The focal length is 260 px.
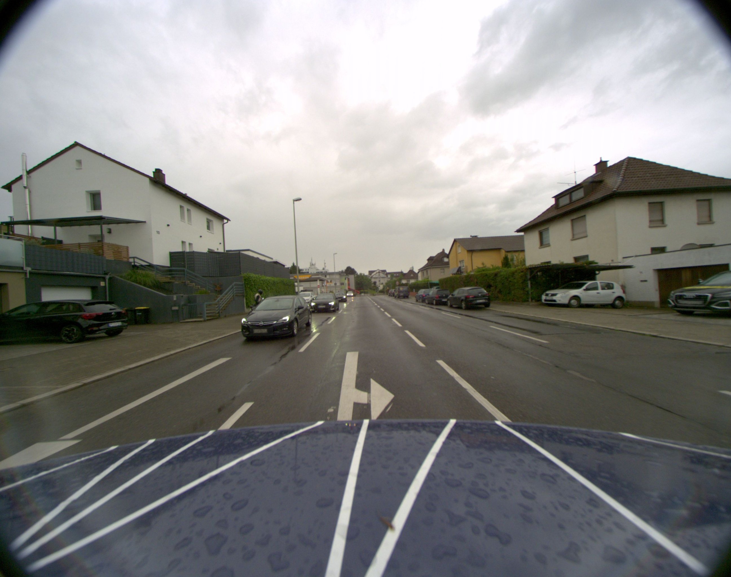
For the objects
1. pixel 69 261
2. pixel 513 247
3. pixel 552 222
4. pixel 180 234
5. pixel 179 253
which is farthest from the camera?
pixel 513 247

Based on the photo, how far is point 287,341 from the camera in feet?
29.2

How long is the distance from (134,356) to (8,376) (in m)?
2.04

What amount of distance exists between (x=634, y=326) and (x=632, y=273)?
996cm

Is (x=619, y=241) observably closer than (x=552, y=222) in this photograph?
Yes

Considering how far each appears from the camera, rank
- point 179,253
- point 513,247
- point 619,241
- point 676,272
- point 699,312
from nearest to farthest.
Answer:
point 699,312 < point 676,272 < point 619,241 < point 179,253 < point 513,247

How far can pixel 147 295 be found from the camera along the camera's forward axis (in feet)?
46.6

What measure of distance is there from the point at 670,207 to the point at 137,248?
34114 millimetres

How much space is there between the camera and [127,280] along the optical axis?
47.5 feet

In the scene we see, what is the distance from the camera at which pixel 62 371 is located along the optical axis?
595cm

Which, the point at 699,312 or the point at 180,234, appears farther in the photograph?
the point at 180,234

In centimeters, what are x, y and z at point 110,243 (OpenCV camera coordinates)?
(-1695, -316, 1701)

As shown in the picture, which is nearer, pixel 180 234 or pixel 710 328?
pixel 710 328

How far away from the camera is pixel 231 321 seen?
15.0m

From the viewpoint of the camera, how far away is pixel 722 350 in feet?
19.0

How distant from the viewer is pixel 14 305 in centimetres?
1029

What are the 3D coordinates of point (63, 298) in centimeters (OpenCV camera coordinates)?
(-1454, 35, 1228)

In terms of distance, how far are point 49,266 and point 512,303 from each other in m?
25.0

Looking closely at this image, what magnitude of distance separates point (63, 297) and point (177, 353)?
10.4m

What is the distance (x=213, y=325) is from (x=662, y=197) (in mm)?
27482

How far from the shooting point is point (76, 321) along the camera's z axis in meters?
8.49

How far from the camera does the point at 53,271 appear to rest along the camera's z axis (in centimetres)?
1177

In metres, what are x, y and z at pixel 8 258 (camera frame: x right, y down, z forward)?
(-14.17, -1.30, 10.13)
